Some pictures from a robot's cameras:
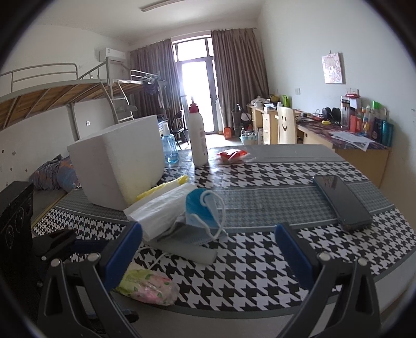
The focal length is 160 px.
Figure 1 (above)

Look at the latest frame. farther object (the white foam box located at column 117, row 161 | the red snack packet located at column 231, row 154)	the red snack packet
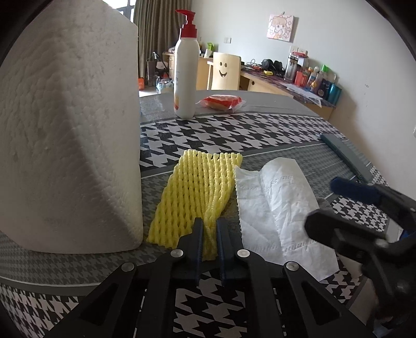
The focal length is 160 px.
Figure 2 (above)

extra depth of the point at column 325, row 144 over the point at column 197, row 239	19.2cm
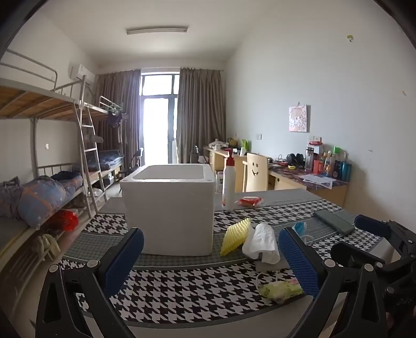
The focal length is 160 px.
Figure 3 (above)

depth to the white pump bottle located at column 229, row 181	49.3cm
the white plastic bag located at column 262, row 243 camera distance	25.3cm
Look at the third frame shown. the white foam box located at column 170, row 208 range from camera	26.7cm
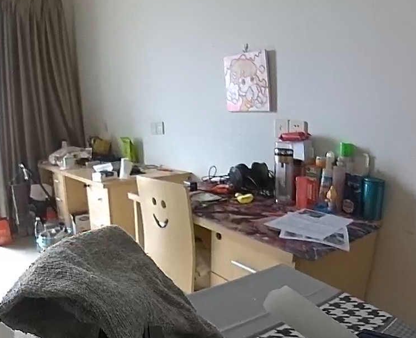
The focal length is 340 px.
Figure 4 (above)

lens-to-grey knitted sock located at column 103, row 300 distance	9.5cm
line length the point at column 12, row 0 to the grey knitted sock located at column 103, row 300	412.0cm
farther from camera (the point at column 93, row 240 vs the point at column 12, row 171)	the point at column 12, row 171
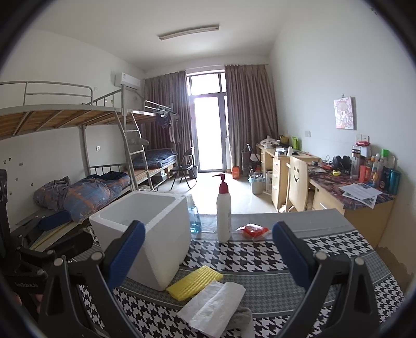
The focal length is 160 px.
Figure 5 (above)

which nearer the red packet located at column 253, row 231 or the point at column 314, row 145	the red packet located at column 253, row 231
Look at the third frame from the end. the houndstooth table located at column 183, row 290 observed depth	20.6cm
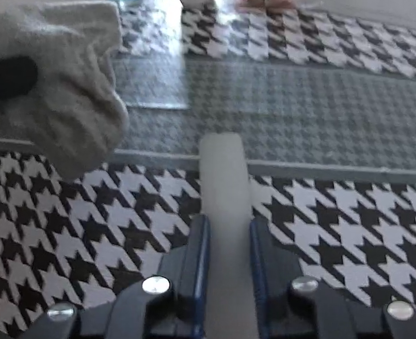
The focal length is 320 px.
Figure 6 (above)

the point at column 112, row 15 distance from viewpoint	15.8cm
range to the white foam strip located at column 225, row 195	13.7cm
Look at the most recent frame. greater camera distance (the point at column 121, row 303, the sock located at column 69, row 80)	the sock located at column 69, row 80
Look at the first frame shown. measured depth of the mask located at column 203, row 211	16.6cm
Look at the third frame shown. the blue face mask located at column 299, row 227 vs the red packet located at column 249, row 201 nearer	the blue face mask
